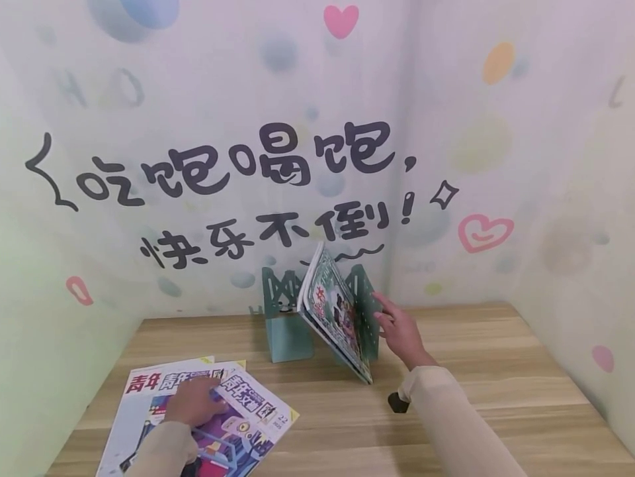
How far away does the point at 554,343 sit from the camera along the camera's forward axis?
2.324ft

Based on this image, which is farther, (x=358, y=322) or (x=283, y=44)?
(x=358, y=322)

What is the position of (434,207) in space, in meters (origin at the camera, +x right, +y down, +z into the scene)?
(0.259, -0.075, 0.696)

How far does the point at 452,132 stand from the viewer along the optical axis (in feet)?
1.938

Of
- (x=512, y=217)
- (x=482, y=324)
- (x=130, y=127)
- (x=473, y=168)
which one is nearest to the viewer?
(x=130, y=127)

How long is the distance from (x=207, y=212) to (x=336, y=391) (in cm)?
49.0

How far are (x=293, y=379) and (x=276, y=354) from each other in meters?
0.074

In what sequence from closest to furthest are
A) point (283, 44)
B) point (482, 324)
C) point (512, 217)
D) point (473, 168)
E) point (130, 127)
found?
point (283, 44), point (130, 127), point (473, 168), point (512, 217), point (482, 324)

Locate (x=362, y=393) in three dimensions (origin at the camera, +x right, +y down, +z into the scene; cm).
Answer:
(9.4, 35.7, 65.7)

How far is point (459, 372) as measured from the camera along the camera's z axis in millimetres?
699

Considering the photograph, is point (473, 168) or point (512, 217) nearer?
point (473, 168)

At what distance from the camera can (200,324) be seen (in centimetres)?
85.0

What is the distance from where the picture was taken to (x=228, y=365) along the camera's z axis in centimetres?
72.2

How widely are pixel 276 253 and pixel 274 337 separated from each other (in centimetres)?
23.3

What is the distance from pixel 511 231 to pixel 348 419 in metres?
0.579

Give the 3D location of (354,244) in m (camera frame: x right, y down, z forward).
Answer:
(0.086, 0.016, 0.721)

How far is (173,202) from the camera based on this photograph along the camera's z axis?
24.47 inches

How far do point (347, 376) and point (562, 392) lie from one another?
43.0cm

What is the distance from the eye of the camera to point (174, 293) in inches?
31.77

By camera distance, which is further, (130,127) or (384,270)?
(384,270)

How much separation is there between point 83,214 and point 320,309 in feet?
1.628

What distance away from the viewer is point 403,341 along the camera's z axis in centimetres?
55.8

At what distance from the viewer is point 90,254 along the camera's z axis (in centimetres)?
65.6
